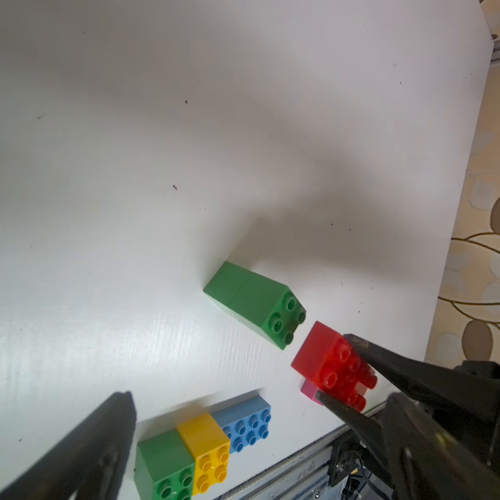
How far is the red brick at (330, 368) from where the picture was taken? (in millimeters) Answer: approximately 180 millimeters
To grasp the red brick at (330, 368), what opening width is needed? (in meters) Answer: approximately 0.032 meters
